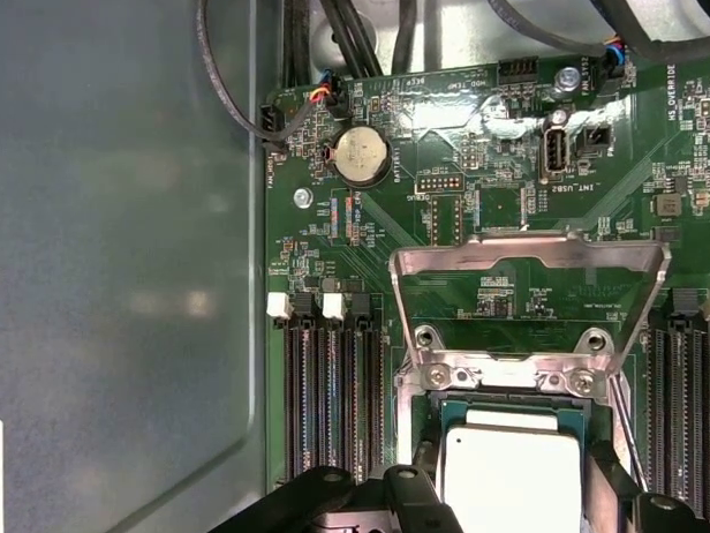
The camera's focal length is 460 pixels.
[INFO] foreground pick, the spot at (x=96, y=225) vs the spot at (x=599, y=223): the spot at (x=96, y=225)
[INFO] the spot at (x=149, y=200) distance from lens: 11 cm
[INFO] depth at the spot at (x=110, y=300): 10 cm
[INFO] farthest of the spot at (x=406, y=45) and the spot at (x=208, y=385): the spot at (x=406, y=45)
